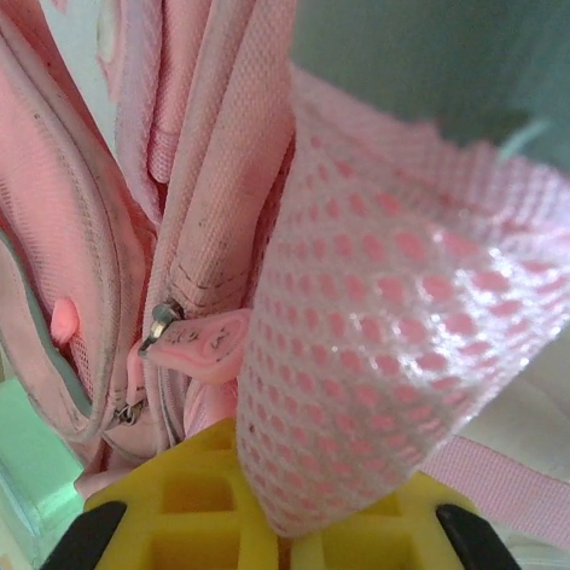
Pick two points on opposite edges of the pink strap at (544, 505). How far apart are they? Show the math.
Physical size ≈ 2.1 cm
Opposite edges: (534, 535), (554, 479)
Size in pixels = √((554 - 534)² + (535 - 479)²) = 59 px
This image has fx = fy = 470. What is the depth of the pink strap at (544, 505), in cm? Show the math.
Depth = focal length × physical size / size in pixels = 470 × 2.1 / 59 = 16.7 cm
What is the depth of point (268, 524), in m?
0.059
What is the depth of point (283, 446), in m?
0.060
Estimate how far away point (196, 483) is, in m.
0.072
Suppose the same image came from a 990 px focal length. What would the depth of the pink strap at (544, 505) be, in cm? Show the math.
Depth = focal length × physical size / size in pixels = 990 × 2.1 / 59 = 35.2 cm
